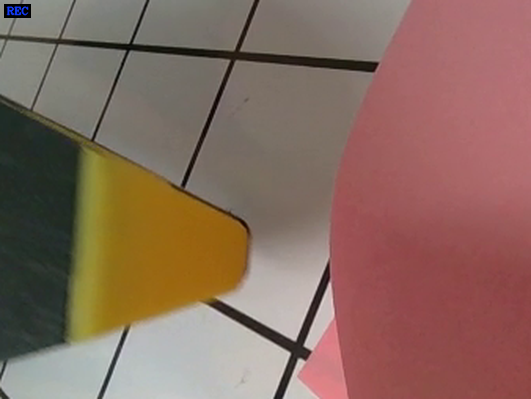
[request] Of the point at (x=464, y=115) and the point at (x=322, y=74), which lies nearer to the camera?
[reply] point at (x=464, y=115)
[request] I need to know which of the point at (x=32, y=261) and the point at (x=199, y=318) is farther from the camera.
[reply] point at (x=199, y=318)
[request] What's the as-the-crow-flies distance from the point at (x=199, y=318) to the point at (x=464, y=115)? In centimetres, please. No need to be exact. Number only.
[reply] 13
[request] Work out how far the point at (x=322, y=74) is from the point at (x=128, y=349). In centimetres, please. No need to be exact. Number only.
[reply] 14
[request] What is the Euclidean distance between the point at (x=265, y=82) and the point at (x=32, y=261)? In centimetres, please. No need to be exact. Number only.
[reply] 17
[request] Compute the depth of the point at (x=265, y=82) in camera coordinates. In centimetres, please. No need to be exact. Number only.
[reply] 26
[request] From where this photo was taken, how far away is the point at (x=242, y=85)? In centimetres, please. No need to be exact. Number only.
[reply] 27
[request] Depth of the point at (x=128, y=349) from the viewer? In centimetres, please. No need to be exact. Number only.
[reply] 27
